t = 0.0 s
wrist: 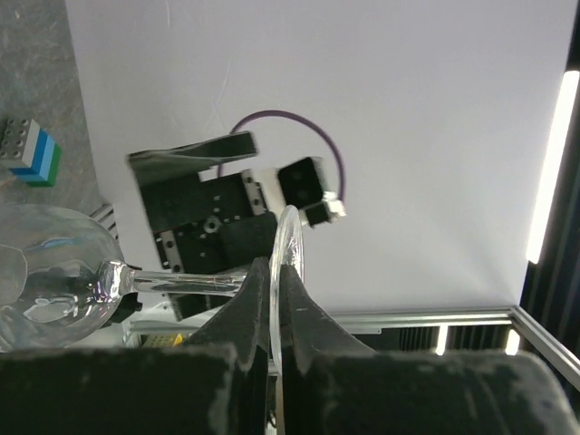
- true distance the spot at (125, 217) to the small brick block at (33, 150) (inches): 13.1
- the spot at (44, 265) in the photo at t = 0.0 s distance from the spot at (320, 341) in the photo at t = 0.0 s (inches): 5.5
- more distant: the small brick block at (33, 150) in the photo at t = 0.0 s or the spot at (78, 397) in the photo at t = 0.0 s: small brick block at (33, 150) in the photo at t = 0.0 s
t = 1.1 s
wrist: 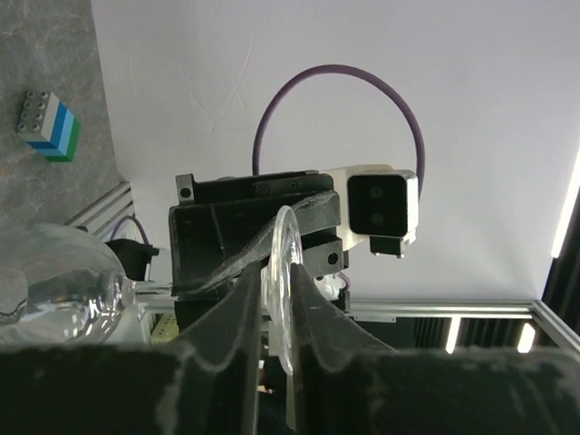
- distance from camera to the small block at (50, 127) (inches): 19.6
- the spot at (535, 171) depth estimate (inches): 31.4
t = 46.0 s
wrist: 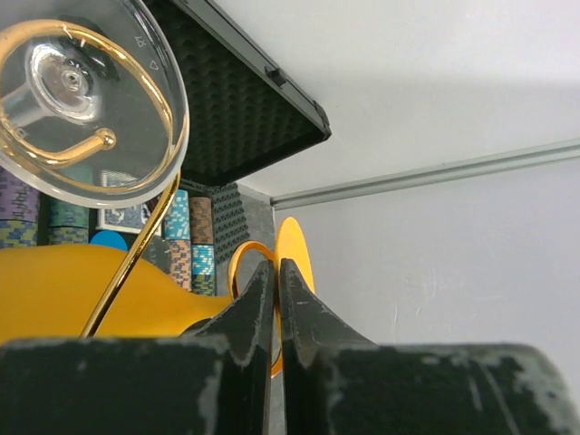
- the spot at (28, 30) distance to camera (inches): 3.5
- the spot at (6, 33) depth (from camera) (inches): 3.3
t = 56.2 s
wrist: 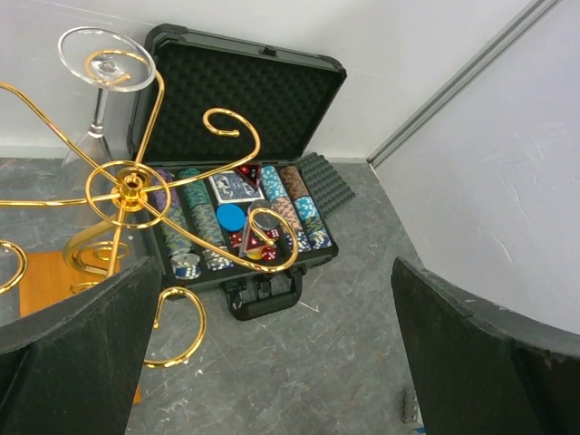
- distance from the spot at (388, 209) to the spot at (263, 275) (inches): 17.9
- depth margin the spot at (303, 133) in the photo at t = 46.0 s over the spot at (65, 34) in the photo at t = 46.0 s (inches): 17.1
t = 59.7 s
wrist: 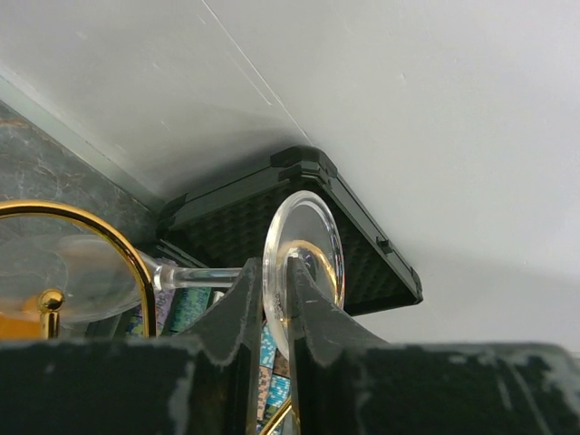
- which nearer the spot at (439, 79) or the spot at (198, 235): spot at (439, 79)
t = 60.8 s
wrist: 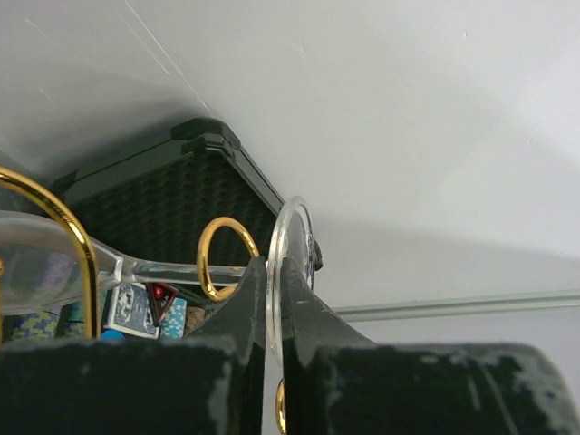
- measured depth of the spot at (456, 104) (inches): 14.6
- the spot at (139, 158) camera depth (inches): 14.4
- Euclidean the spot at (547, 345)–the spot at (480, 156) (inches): 20.7
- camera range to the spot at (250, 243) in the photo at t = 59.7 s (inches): 18.9
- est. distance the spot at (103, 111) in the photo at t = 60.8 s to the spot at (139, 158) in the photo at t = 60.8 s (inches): 2.6
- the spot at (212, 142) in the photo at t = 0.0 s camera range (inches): 12.0
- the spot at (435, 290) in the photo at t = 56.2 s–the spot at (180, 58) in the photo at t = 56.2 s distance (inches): 19.7
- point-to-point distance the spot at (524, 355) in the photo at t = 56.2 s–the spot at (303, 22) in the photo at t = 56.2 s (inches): 24.3
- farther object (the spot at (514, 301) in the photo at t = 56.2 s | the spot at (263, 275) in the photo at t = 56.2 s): spot at (514, 301) in the photo at t = 56.2 s
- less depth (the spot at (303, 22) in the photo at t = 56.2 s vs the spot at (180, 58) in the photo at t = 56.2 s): spot at (180, 58) in the photo at t = 56.2 s
